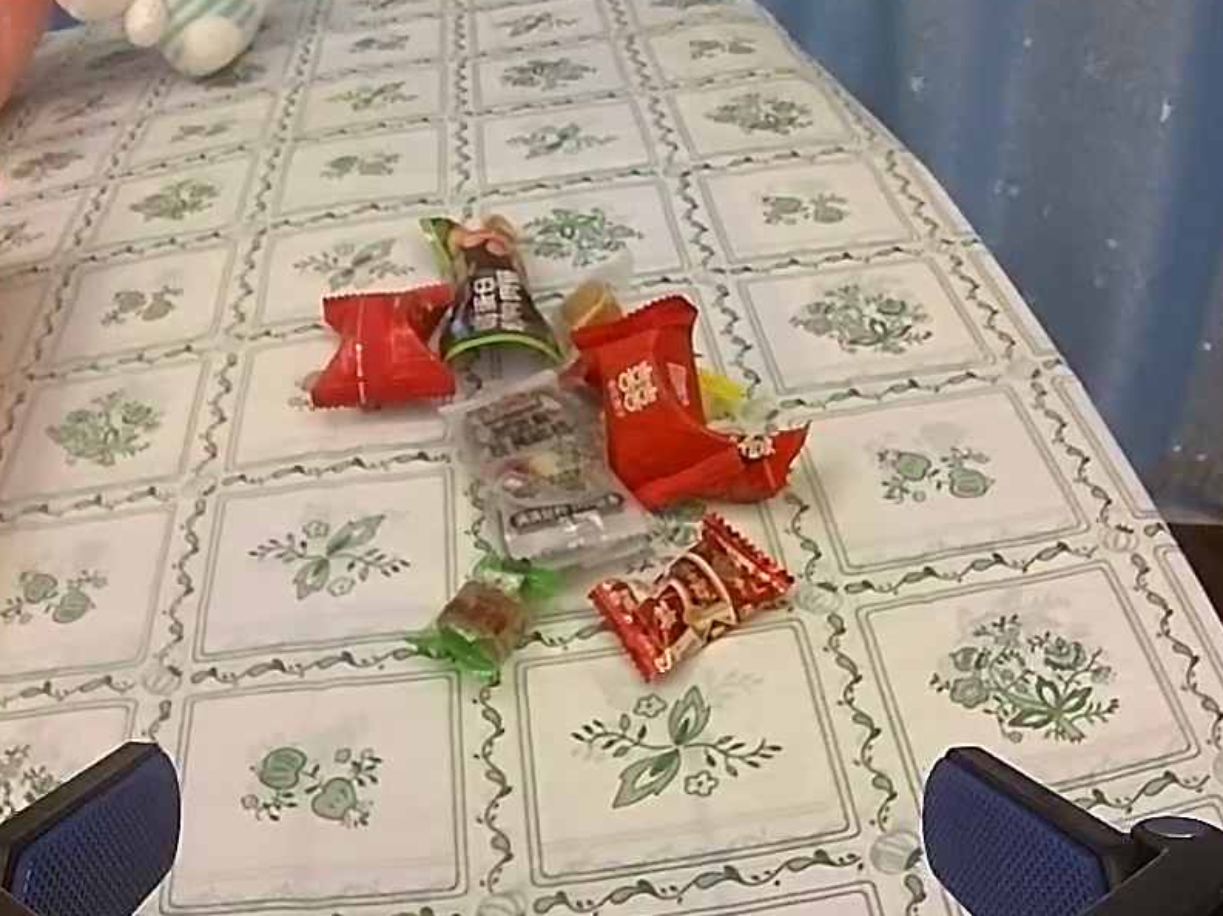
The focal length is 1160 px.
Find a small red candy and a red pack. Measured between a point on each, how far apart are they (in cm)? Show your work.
Small red candy: at (685, 599), depth ≈ 33.0 cm
Red pack: at (660, 397), depth ≈ 36.2 cm
Difference across the image ≈ 6.0 cm
Depth difference = 36.2 - 33.0 = 3.2 cm
Straight-line distance = √(difference across the image² + depth difference²) = √(6.0² + 3.2²) = 6.8 cm
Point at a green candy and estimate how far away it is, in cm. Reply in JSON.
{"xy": [483, 617], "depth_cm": 33.5}
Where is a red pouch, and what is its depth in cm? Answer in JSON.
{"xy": [377, 366], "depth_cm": 41.6}
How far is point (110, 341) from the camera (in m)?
0.490
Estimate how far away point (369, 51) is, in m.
0.695
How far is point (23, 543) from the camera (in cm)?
40.0
